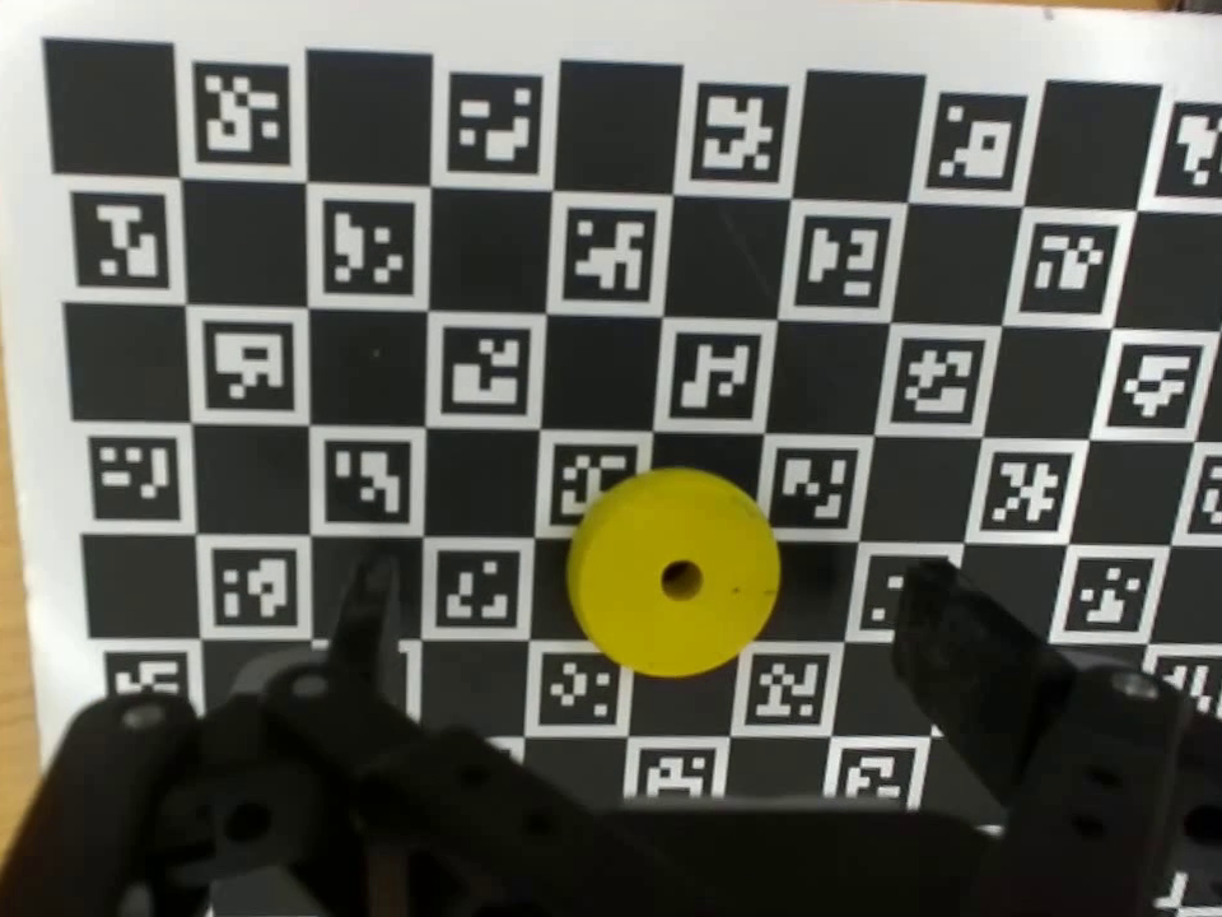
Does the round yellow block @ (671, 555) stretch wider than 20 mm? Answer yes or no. Yes
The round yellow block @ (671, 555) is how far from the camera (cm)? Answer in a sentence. The camera sees the round yellow block @ (671, 555) at a depth of 15.8 cm.
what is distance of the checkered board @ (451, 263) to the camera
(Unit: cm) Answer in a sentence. From the viewpoint of this photo, the checkered board @ (451, 263) is 15.1 cm away.
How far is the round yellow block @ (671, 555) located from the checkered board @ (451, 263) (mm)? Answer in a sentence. The direct distance between the round yellow block @ (671, 555) and the checkered board @ (451, 263) works out to 61 mm.
